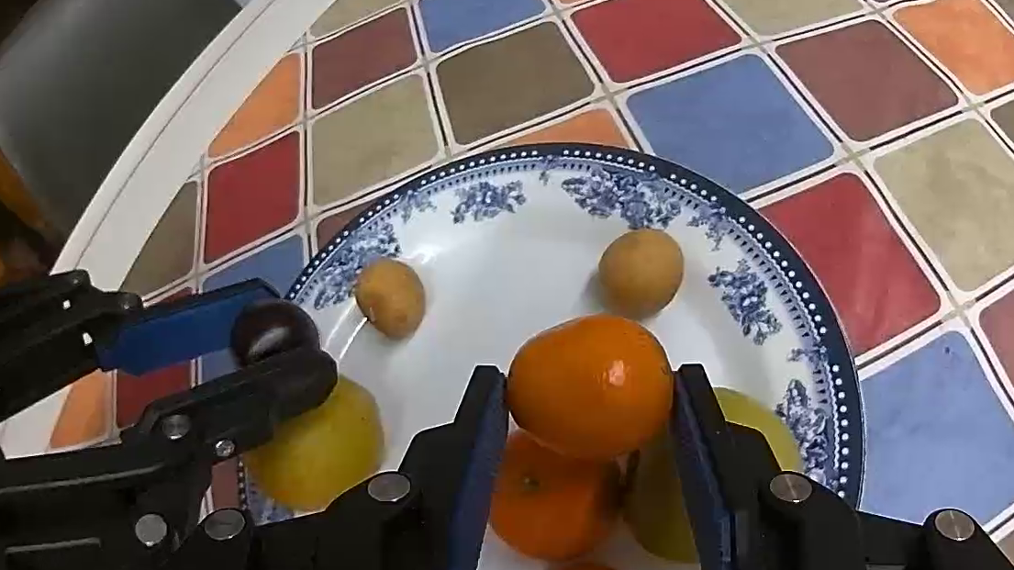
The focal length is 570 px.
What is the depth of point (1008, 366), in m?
0.16
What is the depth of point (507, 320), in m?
0.20
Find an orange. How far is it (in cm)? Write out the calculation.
Location: (591, 385)
Edge pixels: (515, 420), (668, 361)
Size in the image = √((668 − 515)² + (420 − 361)²) = 164 px
Actual size ≈ 3.4 cm
Depth = focal length × actual size / size in the image = 570 × 3.4 / 164 = 11.8 cm
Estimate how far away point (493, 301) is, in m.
0.20
